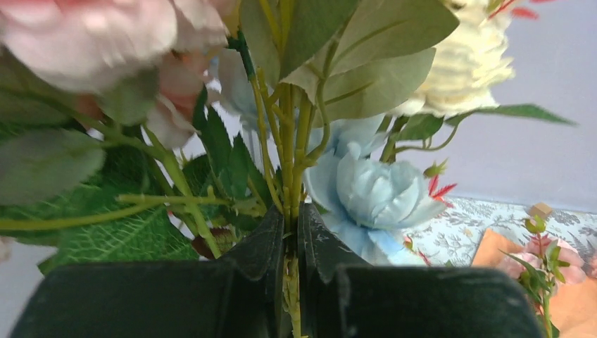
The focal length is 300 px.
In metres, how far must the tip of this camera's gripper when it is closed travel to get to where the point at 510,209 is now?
0.640

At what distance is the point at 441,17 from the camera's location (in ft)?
0.266

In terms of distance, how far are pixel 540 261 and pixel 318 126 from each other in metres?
0.513

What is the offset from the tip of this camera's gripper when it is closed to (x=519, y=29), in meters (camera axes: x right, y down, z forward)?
(0.327, -0.230, 0.293)

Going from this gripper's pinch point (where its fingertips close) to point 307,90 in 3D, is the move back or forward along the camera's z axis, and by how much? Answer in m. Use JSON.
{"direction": "back", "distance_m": 0.055}

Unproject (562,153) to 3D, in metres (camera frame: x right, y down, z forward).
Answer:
(0.482, -0.034, 0.550)

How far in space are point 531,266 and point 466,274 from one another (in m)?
0.522

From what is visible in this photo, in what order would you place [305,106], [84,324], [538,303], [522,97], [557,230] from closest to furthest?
[84,324]
[305,106]
[538,303]
[522,97]
[557,230]

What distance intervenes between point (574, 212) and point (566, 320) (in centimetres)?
27.4

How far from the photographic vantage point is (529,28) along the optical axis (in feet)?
1.441

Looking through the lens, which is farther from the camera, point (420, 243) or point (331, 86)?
point (420, 243)

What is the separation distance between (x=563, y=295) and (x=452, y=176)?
26.0 centimetres

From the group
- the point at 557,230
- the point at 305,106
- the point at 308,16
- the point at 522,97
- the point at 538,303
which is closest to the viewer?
the point at 308,16

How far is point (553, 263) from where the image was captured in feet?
1.510

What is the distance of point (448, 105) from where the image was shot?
0.131 m

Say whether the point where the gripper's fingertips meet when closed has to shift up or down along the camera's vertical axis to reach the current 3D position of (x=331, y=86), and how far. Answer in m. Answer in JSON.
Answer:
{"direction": "up", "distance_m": 0.046}

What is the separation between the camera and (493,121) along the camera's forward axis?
0.536 m

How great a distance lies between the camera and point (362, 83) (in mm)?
99

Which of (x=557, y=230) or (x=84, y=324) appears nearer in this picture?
(x=84, y=324)

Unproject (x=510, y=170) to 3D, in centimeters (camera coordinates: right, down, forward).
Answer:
(41.5, -0.3, 59.2)

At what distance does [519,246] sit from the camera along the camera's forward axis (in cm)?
54.0

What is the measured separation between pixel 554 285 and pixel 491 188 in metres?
0.235

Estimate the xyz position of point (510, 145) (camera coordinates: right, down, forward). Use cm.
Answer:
(39.2, -5.0, 56.0)

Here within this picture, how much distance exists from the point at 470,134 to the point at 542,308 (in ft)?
0.976

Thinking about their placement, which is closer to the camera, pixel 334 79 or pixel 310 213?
pixel 334 79

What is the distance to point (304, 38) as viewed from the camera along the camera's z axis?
3.25 inches

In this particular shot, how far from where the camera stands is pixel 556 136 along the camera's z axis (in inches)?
21.00
